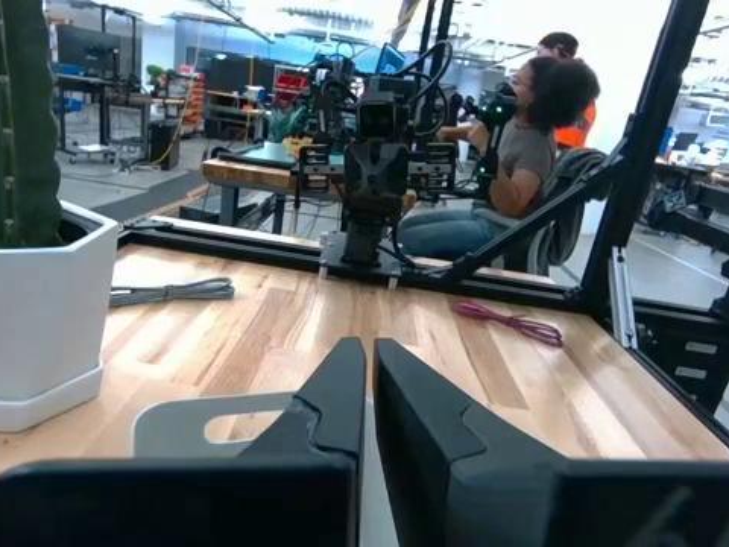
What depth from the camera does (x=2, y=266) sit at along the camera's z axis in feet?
0.965

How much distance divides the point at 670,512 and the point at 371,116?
1.966 feet

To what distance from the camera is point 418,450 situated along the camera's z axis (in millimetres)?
69

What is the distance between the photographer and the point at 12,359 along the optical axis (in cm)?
32.3

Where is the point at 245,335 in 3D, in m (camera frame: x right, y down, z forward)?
(-0.132, 0.068, 0.535)

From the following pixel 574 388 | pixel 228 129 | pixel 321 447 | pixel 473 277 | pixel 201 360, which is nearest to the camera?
pixel 321 447

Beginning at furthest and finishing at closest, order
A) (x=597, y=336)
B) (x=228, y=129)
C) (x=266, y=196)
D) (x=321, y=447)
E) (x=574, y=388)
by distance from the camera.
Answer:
(x=228, y=129)
(x=266, y=196)
(x=597, y=336)
(x=574, y=388)
(x=321, y=447)

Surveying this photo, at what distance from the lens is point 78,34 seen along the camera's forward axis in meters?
4.662

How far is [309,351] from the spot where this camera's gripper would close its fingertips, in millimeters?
426

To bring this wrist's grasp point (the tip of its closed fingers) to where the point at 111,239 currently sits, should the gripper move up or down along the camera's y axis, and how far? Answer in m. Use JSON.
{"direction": "up", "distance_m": 0.047}

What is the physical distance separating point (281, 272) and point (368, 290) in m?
0.134

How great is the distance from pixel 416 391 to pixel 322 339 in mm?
483

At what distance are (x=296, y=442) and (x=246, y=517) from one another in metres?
0.027

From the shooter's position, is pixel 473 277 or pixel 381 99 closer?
pixel 381 99

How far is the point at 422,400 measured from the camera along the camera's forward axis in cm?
7.5

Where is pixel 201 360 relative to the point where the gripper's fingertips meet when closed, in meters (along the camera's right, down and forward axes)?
(-0.162, 0.065, 0.359)

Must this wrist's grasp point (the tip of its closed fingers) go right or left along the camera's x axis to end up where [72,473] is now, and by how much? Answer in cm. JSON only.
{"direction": "left", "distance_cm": 2.5}

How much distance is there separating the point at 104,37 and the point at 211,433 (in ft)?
18.307

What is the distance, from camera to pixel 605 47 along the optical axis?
14.636 feet

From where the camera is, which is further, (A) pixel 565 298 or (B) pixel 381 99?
(A) pixel 565 298

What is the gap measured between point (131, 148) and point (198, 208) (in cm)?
317.3

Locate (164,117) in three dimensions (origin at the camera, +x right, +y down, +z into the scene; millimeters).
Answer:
(-2087, -1627, 5013)

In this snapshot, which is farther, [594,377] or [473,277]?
[473,277]

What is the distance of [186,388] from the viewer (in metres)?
0.424

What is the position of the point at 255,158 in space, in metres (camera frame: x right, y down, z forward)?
(-0.422, -0.444, 1.886)

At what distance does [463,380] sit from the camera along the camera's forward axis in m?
0.521

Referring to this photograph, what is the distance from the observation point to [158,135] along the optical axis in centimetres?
499.2
